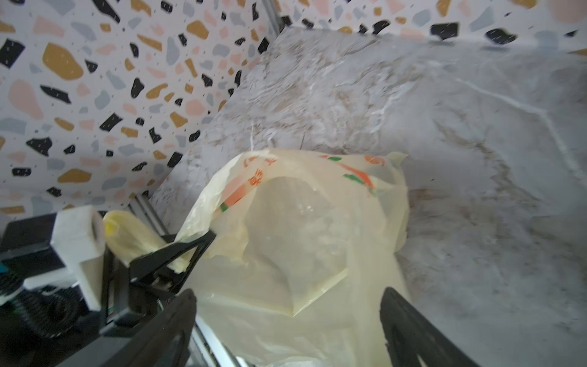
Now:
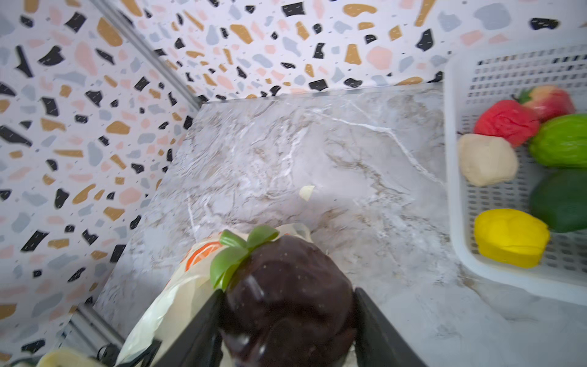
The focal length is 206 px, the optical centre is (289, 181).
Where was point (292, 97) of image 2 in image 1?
[401, 40]
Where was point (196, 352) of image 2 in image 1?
on the gripper
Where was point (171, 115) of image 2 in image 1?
[249, 31]
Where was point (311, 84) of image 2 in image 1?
[434, 28]
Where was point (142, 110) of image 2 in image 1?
[224, 16]
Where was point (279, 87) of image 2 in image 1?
[387, 23]
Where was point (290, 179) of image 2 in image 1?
[377, 139]
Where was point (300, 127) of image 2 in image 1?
[405, 80]
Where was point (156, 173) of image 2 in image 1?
[222, 93]
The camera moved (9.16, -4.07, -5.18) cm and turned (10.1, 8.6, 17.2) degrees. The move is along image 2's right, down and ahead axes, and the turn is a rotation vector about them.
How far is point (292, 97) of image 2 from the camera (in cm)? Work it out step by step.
Match in image 1: (401, 40)
Lens distortion: small, but non-square pixels can throw off triangulation
Depth by eye ≈ 63.2 cm
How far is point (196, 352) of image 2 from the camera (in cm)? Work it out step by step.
Match in image 1: it moves with the camera, so can't triangulate
Depth by eye ≈ 6.3 cm
